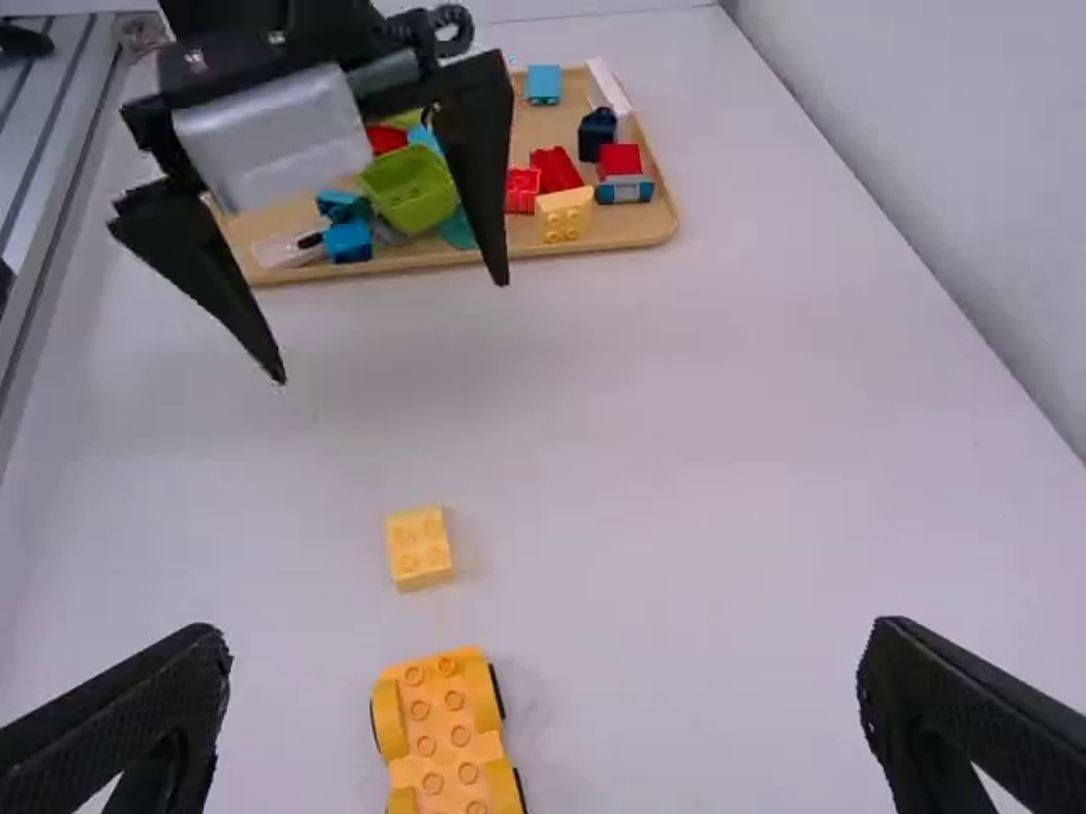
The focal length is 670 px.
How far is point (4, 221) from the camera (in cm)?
47.9
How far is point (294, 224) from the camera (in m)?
0.537
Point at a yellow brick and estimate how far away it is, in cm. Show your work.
Location: (419, 558)
Edge pixels: (411, 510), (425, 585)
Span in the image = sqrt((425 - 411)^2 + (585 - 510)^2) = 76 px
Physical span: about 4.2 cm
Depth = focal length * physical span / span in the image = 670 * 4.2 / 76 = 37.0 cm
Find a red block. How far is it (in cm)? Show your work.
Location: (521, 182)
Edge pixels: (521, 212), (524, 168)
Span in the image = sqrt((524 - 521)^2 + (212 - 168)^2) = 44 px
Physical span: about 3.8 cm
Depth = focal length * physical span / span in the image = 670 * 3.8 / 44 = 57.9 cm
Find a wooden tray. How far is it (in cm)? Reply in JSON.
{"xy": [628, 224], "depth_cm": 54.6}
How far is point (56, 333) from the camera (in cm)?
46.8
